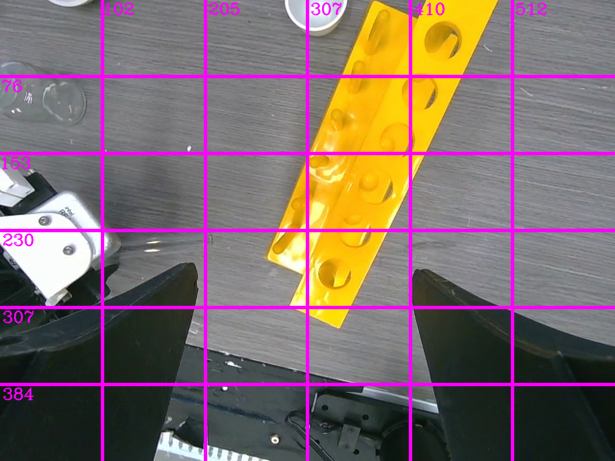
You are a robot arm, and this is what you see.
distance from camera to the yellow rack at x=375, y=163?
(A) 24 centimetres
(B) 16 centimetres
A
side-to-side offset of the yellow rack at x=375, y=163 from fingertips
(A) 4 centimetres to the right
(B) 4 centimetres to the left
A
